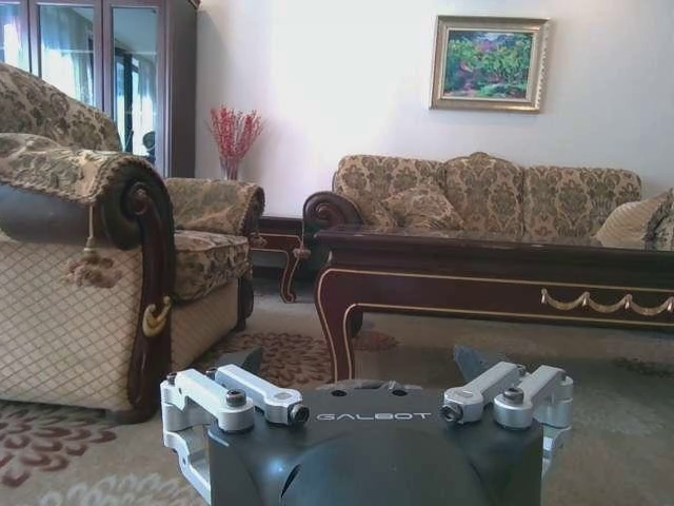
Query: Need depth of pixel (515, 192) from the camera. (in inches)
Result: Pixel (515, 192) sits about 110.9 in away.
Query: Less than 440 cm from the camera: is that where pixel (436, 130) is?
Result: Yes
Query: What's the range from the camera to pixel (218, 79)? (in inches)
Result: 124.9 in or so.
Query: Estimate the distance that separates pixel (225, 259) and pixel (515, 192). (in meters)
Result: Close to 2.176 m.
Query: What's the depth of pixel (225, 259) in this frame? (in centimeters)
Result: Depth: 140.0 cm.
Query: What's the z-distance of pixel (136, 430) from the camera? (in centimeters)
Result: I'd say 102.7 cm.
